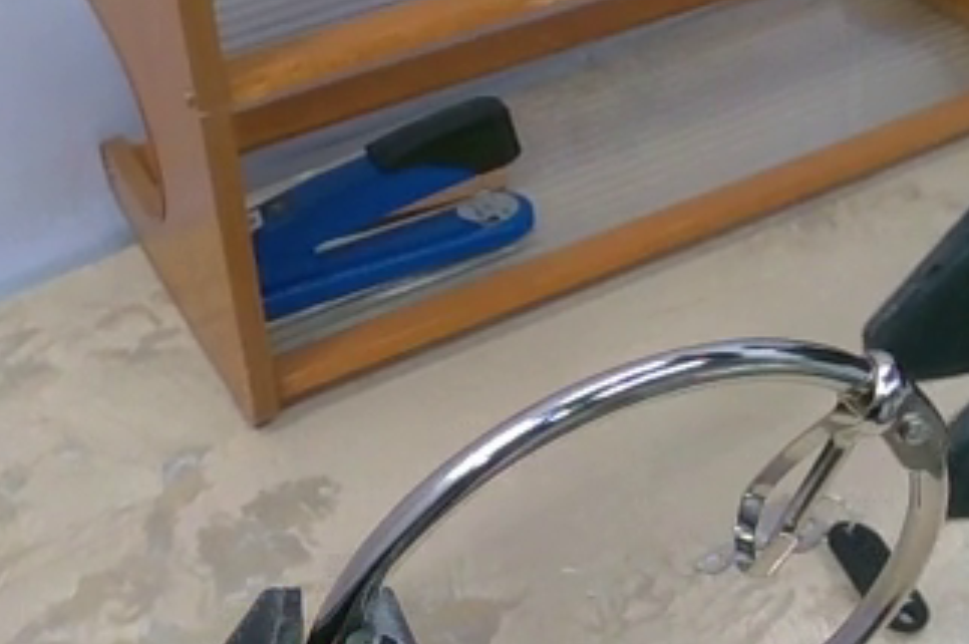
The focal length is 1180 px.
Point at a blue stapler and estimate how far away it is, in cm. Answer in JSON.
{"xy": [335, 236], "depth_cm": 51.0}
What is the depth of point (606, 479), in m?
0.456
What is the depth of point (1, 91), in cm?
52.5
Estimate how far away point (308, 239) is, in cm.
50.5
